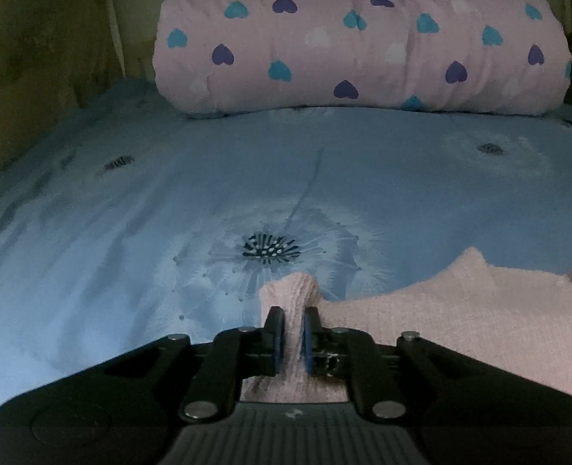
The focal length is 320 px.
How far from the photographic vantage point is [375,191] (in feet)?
0.97

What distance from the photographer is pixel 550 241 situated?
0.20 m

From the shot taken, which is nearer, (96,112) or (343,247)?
(343,247)

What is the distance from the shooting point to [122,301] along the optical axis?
0.21 metres

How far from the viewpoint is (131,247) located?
267 mm

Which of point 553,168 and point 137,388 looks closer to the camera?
point 137,388

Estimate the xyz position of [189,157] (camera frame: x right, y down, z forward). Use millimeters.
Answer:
(-141, -110, 443)

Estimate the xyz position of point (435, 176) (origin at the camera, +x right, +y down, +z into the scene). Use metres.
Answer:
(0.159, -0.061, 0.313)

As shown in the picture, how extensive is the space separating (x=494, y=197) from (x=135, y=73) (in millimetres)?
1327

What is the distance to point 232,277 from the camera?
22.0cm

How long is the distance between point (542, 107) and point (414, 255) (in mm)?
550

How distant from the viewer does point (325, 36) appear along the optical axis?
45.0 cm

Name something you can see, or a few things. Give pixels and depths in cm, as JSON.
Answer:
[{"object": "pale pink knitted garment", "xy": [488, 327], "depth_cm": 13.2}, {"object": "blue bedspread", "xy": [169, 229], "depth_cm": 28.3}]

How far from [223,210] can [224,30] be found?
378mm

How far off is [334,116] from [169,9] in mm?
388

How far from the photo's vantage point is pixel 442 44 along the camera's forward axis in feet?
1.35

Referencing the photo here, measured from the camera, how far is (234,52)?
0.49 meters

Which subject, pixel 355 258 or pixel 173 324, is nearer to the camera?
pixel 173 324
